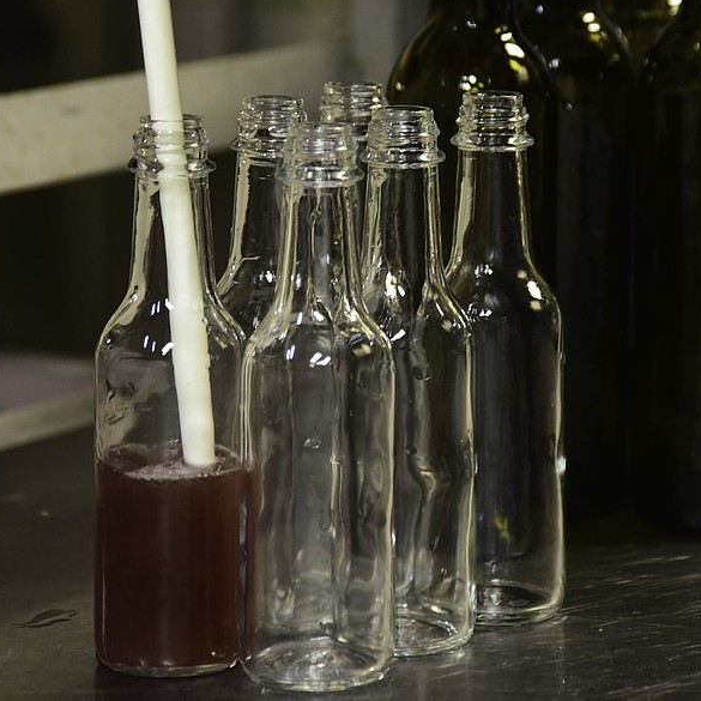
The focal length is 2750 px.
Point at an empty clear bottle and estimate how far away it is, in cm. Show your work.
Position in the image: (319, 442)
Opposite edges: (319, 122), (319, 690)
Apparent size = 690 − 122 = 568 px
Physical size ≈ 18.3 cm
Depth = focal length × physical size / apparent size = 2750 × 18.3 / 568 = 88.6 cm
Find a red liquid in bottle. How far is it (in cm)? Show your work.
Position in the image: (169, 564)
Opposite edges: (169, 454), (169, 674)
Apparent size = 674 − 454 = 220 px
Physical size ≈ 7.0 cm
Depth = focal length × physical size / apparent size = 2750 × 7.0 / 220 = 87.5 cm
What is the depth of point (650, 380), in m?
1.030
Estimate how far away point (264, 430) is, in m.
0.882
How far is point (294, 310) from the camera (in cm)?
87.5
